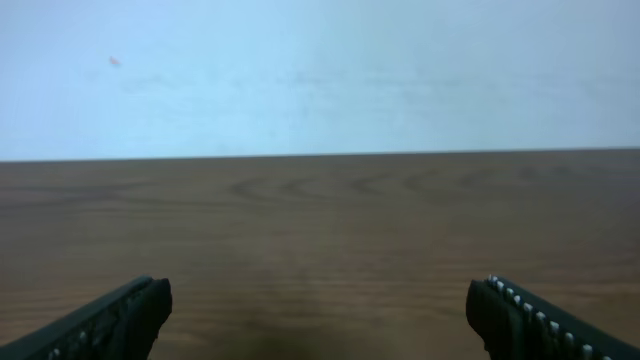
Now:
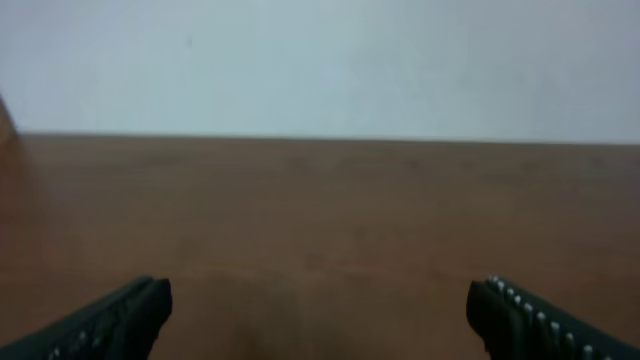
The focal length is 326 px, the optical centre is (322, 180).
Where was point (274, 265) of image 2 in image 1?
[217, 326]
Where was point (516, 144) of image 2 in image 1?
[459, 157]
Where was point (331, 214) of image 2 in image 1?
[276, 257]
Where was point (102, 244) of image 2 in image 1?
[25, 317]
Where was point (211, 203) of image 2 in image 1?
[150, 251]
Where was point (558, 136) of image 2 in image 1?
[497, 147]
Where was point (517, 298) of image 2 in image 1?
on the gripper
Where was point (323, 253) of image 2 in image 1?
[267, 306]
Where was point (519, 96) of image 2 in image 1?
[461, 112]
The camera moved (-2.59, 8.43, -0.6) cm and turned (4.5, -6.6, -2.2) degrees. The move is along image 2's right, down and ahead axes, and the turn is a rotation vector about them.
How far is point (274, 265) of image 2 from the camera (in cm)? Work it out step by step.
Same point in image 1: (217, 326)
Lens distortion: small
With the camera's turn undone = (217, 326) rotated by (-4.5, 6.6, 2.2) degrees = (248, 349)
Disparity in y = 349 − 265 = 84 px
Pixels from centre = 349 − 180 = 169 px
Depth = (focal length × move down − pixels from centre × move ahead) / disparity = (326 × 8.43 − 169 × (-0.6)) / 84 = (2748.18 − (-101.4)) / 84 = 2849.58 / 84 = 33.9 cm
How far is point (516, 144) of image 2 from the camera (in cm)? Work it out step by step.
Same point in image 1: (459, 157)
Lens distortion: small
With the camera's turn undone = (459, 157) rotated by (-4.5, 6.6, 2.2) degrees = (506, 188)
Disparity in y = 188 − 144 = 44 px
Pixels from centre = 188 − 180 = 8 px
Depth = (focal length × move down − pixels from centre × move ahead) / disparity = (326 × 8.43 − 8 × (-0.6)) / 44 = (2748.18 − (-4.8)) / 44 = 2752.98 / 44 = 62.6 cm
